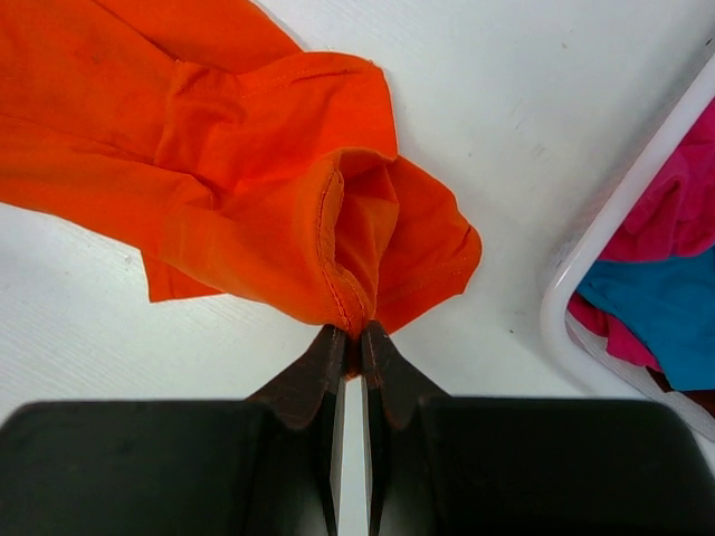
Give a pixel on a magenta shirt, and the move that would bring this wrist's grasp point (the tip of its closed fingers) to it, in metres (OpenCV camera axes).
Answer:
(680,190), offset (0.160, -0.058, 0.064)

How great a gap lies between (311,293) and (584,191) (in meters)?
0.276

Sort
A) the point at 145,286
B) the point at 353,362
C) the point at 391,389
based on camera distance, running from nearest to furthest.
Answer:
the point at 391,389 → the point at 353,362 → the point at 145,286

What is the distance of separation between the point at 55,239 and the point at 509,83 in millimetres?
357

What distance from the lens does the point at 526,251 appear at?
344 millimetres

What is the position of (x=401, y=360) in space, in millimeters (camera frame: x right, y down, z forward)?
(11, 22, 103)

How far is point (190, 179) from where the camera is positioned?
0.983 feet

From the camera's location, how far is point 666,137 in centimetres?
23.5

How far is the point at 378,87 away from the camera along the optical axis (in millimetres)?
307

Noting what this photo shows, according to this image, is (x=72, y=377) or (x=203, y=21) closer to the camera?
(x=203, y=21)

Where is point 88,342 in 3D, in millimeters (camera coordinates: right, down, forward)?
(-206, 59, 339)

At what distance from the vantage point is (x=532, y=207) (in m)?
0.338

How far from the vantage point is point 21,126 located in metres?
0.298

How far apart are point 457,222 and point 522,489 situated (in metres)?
0.307

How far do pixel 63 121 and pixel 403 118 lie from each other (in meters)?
0.238

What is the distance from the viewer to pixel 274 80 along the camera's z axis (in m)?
0.302

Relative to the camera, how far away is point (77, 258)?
1.078 ft

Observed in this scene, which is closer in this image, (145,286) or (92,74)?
(92,74)
